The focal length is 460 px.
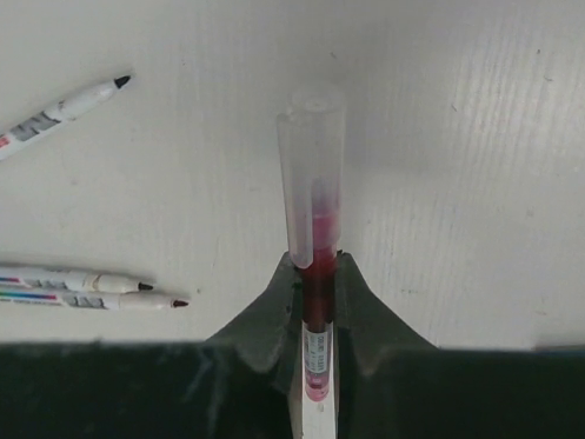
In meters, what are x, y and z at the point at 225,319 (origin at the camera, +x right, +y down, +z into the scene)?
(-0.035, 0.052, 0.242)

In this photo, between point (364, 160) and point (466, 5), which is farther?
point (364, 160)

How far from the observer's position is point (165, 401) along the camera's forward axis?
33 millimetres

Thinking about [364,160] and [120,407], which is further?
[364,160]

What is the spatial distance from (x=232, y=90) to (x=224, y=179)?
41 millimetres

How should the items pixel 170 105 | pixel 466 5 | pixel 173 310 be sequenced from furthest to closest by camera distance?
pixel 173 310 → pixel 170 105 → pixel 466 5

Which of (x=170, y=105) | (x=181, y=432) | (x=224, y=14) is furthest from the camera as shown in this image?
(x=170, y=105)

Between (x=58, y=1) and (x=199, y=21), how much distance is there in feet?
0.21

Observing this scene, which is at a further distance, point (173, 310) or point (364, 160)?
point (173, 310)

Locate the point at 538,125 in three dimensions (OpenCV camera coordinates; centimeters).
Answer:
(9.6, -3.7, 17.2)

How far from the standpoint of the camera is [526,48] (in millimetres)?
163

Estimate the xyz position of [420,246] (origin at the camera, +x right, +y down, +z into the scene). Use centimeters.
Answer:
(5.7, 1.2, 20.2)

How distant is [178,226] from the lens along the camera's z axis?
22.7 centimetres

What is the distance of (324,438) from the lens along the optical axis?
10.18 inches

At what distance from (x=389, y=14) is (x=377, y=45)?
12mm

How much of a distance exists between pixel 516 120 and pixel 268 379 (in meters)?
0.17

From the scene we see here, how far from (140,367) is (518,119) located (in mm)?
177

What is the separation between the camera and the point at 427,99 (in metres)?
0.18

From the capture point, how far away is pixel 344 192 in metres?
0.20

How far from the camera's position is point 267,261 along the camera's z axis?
22.3cm

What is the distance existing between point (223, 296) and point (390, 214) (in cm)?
9.6

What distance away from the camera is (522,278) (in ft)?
0.64

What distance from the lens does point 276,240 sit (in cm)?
21.8
